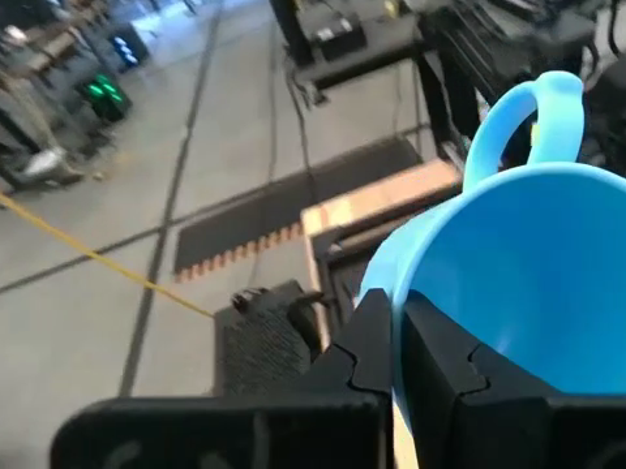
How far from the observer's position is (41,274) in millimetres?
2937

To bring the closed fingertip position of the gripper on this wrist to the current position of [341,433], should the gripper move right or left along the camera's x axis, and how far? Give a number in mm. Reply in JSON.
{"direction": "left", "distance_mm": 19}

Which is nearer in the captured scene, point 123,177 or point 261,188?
point 261,188

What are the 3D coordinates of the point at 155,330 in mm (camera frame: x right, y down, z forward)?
(-752, 464, 2115)

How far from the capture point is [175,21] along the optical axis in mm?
5736

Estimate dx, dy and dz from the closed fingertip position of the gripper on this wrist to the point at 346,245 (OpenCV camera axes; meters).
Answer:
(0.038, -0.001, 0.616)

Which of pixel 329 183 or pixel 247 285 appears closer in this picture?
pixel 247 285

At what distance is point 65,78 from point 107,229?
214.5 centimetres

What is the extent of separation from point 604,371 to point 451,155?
73.3 cm

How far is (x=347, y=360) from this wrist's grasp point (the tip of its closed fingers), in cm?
4.3

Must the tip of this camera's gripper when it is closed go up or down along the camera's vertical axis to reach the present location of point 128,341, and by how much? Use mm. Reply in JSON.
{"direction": "down", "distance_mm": 502}

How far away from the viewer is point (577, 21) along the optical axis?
457 mm

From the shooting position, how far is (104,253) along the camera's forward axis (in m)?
2.850

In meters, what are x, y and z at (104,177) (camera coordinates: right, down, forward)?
(-1.744, -0.479, 3.749)

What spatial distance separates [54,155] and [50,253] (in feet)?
4.490

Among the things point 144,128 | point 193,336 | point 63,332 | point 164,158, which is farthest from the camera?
point 144,128

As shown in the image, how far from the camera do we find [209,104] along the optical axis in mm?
4038

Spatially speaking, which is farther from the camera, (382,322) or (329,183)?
(329,183)

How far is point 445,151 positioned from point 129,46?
5.209 metres

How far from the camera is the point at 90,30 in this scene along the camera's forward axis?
4688 mm

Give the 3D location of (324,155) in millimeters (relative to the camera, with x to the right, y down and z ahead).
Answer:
(76, -491, 2647)

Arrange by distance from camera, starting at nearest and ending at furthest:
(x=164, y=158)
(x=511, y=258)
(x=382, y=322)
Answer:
(x=382, y=322)
(x=511, y=258)
(x=164, y=158)

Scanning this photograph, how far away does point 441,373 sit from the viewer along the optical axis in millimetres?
65

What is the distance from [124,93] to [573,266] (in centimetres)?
575.0

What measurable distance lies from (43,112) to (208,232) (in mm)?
2619

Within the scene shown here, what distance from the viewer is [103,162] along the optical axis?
13.144ft

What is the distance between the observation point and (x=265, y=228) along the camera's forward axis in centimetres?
236.1
